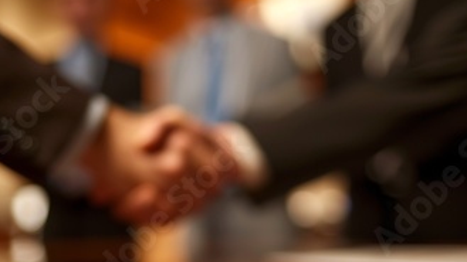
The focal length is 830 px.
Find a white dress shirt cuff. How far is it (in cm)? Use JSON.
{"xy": [70, 156], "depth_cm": 65.3}
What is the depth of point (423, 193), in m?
0.766
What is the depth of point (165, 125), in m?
0.705
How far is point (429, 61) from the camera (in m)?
0.717
